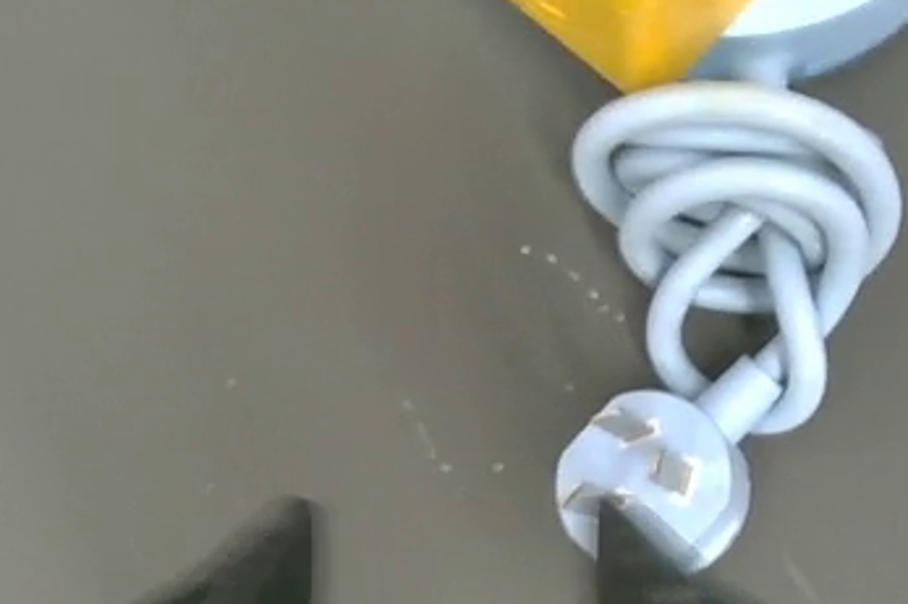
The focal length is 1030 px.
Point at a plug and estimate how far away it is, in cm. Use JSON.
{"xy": [650, 453], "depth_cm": 20.0}
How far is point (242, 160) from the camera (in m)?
0.25
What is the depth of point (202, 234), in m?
0.25
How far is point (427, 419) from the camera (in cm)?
23.5
